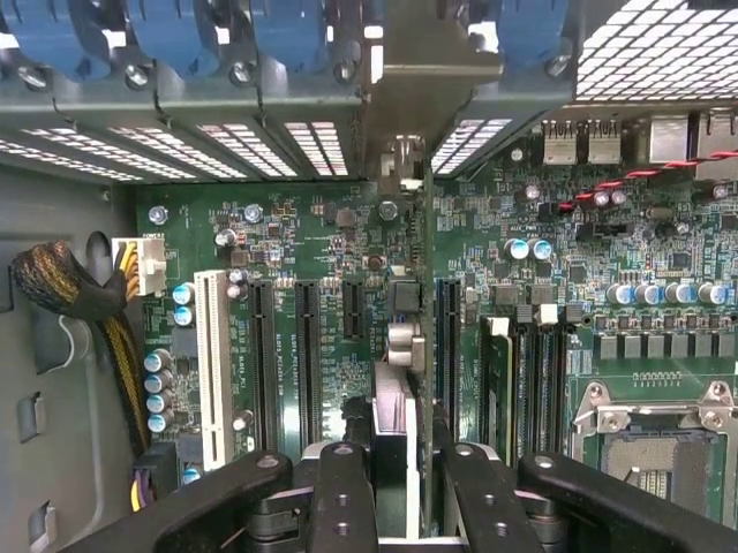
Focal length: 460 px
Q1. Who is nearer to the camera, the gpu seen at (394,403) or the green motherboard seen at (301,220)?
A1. The gpu

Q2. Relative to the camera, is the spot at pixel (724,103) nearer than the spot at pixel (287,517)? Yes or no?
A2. No

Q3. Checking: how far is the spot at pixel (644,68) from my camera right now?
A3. ~12.5 centimetres

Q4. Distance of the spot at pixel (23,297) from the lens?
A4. ~14.2 centimetres

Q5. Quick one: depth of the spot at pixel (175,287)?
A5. ~19.9 centimetres

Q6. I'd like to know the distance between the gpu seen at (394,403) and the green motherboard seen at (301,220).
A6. ~9.9 centimetres

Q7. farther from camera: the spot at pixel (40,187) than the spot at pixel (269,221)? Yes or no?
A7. No

